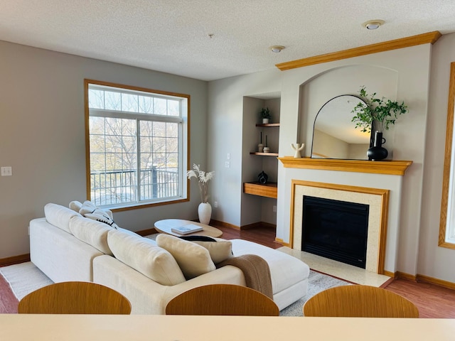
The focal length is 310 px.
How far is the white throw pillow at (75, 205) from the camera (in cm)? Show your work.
Opposite edges: (69, 203), (80, 208)
Actual size ≈ 14.5 cm
Size in pixels = √((80 − 69)² + (208 − 203)²) = 12 px
Depth = focal length × actual size / size in pixels = 310 × 14.5 / 12 = 374.6 cm
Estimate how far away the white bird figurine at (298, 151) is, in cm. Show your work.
Opposite edges: (297, 143), (297, 157)
Actual size ≈ 20.6 cm
Size in pixels = 157 − 143 = 14 px
Depth = focal length × actual size / size in pixels = 310 × 20.6 / 14 = 456.1 cm
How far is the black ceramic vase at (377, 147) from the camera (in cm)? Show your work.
Opposite edges: (377, 131), (377, 160)
Actual size ≈ 33.4 cm
Size in pixels = 160 − 131 = 29 px
Depth = focal length × actual size / size in pixels = 310 × 33.4 / 29 = 357.0 cm
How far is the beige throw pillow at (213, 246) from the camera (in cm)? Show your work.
Opposite edges: (184, 238), (232, 244)
Actual size ≈ 35.3 cm
Size in pixels = √((232 − 184)² + (244 − 238)²) = 48 px
Depth = focal length × actual size / size in pixels = 310 × 35.3 / 48 = 228.0 cm
